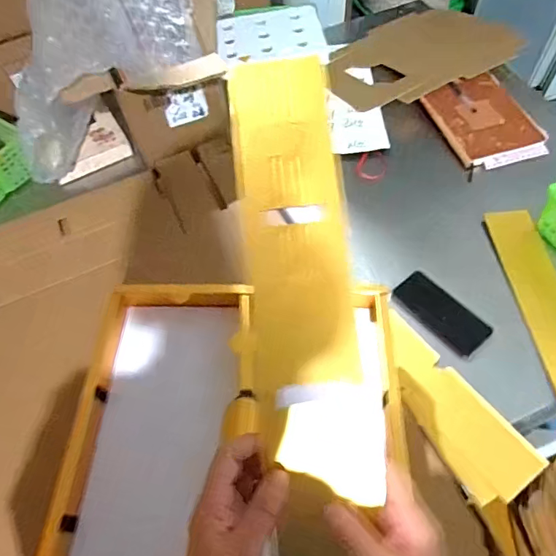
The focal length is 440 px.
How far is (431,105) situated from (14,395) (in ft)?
3.231

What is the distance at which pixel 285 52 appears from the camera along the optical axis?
0.939 metres

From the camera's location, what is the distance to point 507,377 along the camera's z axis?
2.629ft

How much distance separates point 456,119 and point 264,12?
1.624 ft

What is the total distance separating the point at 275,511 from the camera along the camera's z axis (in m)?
0.315

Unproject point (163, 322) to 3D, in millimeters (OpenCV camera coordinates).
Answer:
(-166, 64, 640)

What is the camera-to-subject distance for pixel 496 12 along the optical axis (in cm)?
201.4

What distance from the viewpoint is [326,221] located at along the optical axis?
0.364m

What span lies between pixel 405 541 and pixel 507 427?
0.417 m

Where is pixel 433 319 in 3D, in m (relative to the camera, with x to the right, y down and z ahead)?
(0.252, 0.067, 0.732)

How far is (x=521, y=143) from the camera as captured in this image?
0.913 m

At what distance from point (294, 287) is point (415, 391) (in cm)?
37.9

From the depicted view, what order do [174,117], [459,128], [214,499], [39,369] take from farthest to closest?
[459,128]
[174,117]
[39,369]
[214,499]

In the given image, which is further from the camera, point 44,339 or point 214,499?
point 44,339

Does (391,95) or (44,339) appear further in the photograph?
(391,95)

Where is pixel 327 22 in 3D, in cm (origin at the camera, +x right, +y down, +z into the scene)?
(14.6, -75.5, 131.9)

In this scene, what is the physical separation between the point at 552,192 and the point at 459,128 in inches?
10.01

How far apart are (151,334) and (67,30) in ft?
1.838

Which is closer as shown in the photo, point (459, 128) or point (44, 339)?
point (44, 339)

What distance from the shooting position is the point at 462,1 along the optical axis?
2.166 meters

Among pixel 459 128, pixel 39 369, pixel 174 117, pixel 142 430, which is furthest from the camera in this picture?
pixel 459 128

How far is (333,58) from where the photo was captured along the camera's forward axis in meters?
1.090

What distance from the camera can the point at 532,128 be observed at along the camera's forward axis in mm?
938
